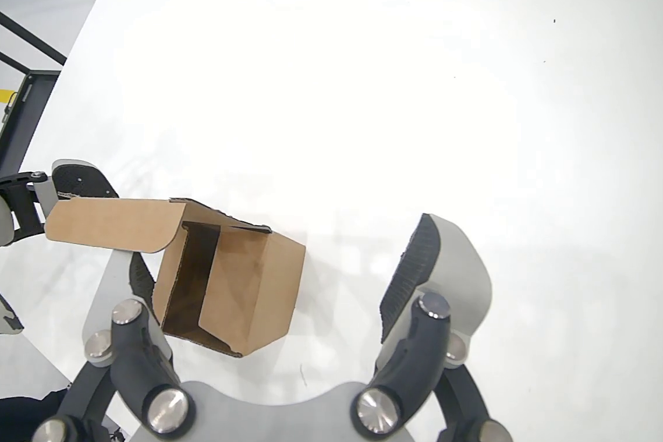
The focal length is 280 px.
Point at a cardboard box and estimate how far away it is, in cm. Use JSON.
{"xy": [227, 280], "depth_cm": 18.5}
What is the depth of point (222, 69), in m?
0.326
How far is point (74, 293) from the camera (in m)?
0.338
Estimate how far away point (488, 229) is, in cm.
20.8
